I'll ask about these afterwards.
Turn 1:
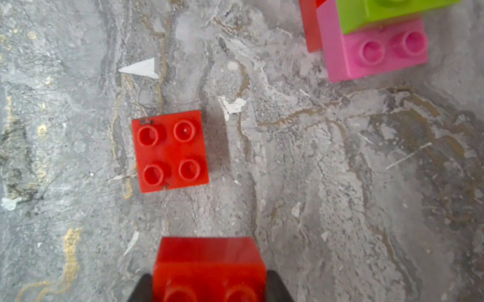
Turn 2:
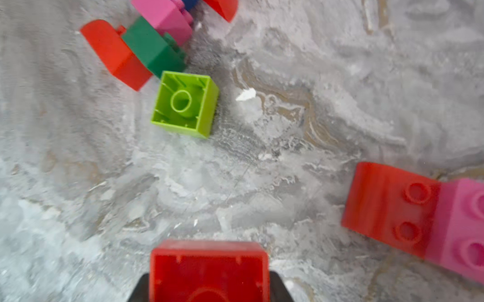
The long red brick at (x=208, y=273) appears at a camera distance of 8.4 cm.
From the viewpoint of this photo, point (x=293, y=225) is 17.2 cm away.
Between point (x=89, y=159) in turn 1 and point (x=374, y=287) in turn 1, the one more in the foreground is point (x=89, y=159) in turn 1.
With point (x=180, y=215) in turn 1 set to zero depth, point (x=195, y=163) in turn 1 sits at -2.6 cm.
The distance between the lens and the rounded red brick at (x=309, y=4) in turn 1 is 14.0 cm.
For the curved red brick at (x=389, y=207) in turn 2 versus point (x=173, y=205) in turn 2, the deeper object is point (x=173, y=205) in turn 2.
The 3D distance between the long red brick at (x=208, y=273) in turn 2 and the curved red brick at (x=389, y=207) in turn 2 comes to 9.6 cm.
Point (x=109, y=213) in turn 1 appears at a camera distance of 15.5 cm.
